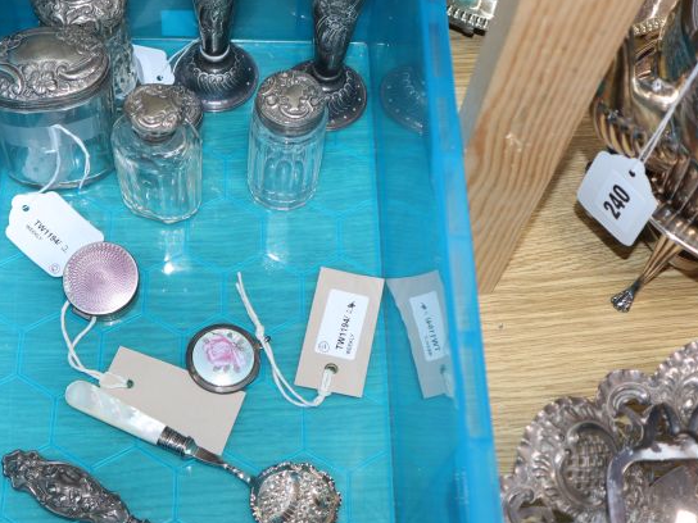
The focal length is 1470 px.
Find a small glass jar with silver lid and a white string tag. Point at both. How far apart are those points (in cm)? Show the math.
Small glass jar with silver lid: at (49, 104), depth ≈ 71.6 cm
White string tag: at (628, 176), depth ≈ 65.5 cm
Gap in the image plane ≈ 26.8 cm
Depth gap = 71.6 - 65.5 = 6.1 cm
Straight-line distance = √(gap in the image plane² + depth gap²) = √(26.8² + 6.1²) = 27.5 cm
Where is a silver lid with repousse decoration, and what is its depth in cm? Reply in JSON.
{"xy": [42, 68], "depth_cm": 71.3}
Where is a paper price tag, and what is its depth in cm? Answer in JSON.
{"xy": [176, 399], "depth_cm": 72.5}
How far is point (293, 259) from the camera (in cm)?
77.2
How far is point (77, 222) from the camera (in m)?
0.77
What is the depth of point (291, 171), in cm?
76.7
